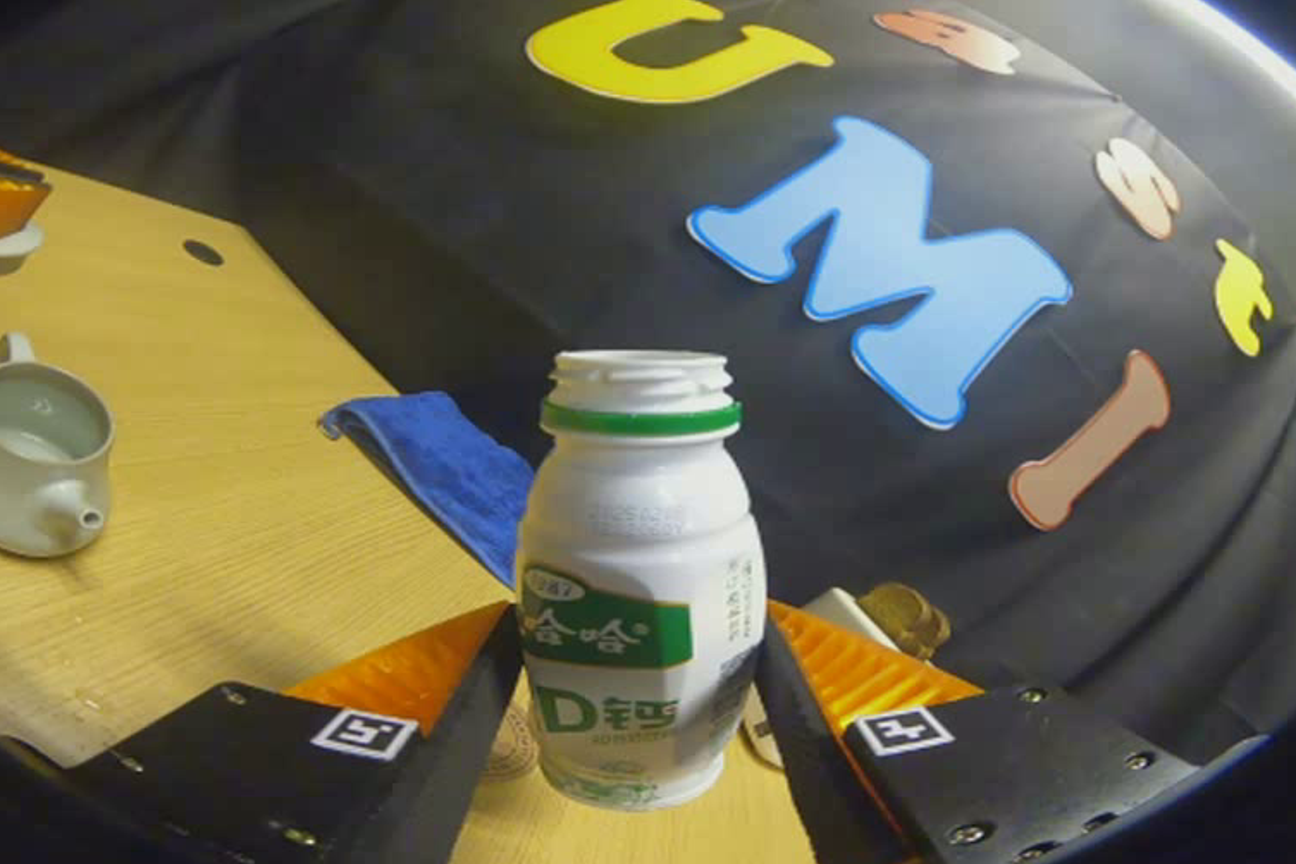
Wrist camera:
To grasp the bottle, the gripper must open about 0.06 meters.
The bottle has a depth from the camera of 0.11 meters.
